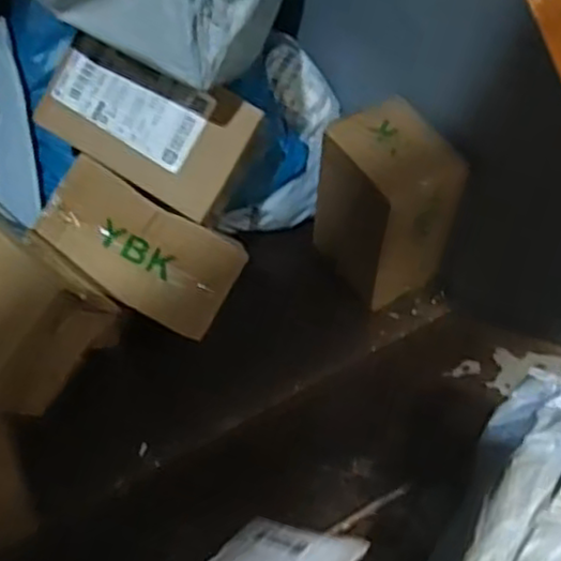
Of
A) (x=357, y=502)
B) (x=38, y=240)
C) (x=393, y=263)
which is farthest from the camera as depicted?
(x=393, y=263)

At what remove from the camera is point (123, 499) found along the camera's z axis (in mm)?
628

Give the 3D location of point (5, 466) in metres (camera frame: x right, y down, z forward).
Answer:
(-0.219, 0.151, 0.581)

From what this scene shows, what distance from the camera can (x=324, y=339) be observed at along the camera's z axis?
0.787 metres

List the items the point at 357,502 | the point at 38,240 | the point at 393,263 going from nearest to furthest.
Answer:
1. the point at 357,502
2. the point at 38,240
3. the point at 393,263

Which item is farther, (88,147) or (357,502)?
(88,147)

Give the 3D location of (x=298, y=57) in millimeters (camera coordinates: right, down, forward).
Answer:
(22, -243, 836)

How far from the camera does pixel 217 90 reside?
657 millimetres

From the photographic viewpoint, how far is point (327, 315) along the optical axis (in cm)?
80.6

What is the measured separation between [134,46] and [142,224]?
147mm

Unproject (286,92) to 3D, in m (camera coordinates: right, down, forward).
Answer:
(0.009, -0.201, 0.820)

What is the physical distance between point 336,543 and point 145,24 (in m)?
0.407

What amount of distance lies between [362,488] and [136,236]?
30.0 centimetres

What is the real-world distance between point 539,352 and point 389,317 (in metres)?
0.174

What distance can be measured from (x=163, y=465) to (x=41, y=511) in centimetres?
11.4

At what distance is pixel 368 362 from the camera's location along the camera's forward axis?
74.8 centimetres

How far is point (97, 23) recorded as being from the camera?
1.939ft

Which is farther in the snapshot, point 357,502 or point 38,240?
point 38,240

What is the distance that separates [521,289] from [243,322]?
31.9cm

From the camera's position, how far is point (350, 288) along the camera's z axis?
31.62 inches

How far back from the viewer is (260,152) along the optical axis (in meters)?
0.768

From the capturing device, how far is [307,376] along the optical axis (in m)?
0.736

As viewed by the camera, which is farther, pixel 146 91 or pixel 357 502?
pixel 146 91
